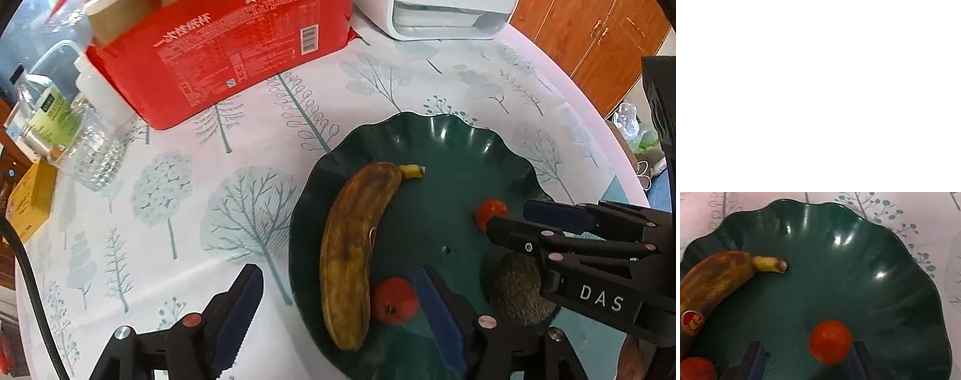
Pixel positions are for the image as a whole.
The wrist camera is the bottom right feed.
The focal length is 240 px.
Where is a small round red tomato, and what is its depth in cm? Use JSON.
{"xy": [831, 342], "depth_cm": 14.0}
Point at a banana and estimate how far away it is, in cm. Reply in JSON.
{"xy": [704, 305], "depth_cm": 17.2}
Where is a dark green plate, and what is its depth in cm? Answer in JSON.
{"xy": [904, 266], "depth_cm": 15.0}
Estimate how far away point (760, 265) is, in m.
0.186
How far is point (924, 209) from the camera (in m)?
0.184
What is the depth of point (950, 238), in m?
0.170
